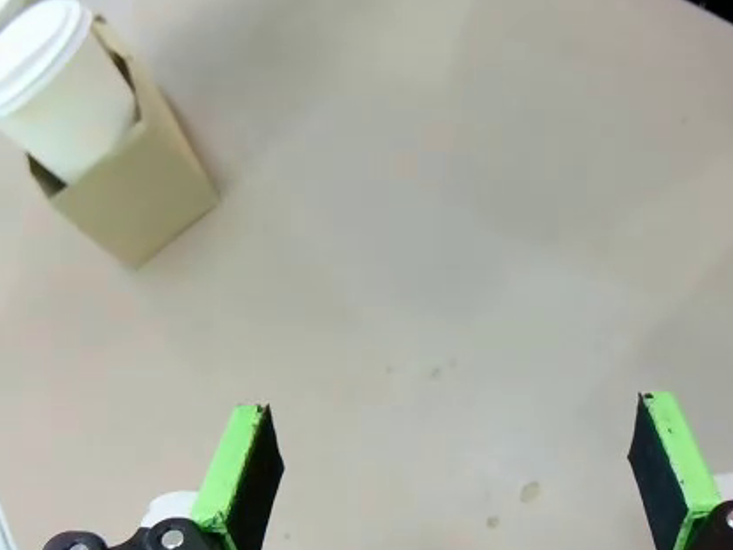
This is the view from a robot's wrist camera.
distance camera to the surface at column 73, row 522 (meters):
0.36
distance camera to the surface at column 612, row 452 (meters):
0.28
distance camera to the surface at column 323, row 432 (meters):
0.34
